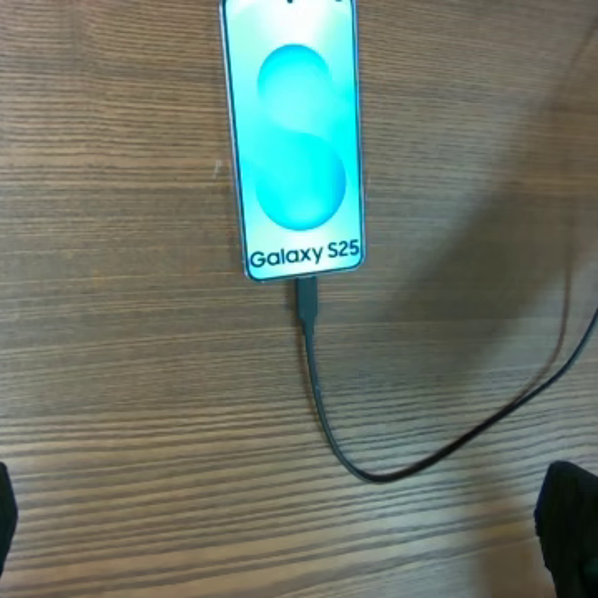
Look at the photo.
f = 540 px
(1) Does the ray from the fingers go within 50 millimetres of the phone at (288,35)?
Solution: No
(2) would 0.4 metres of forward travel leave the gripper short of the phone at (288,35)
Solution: No
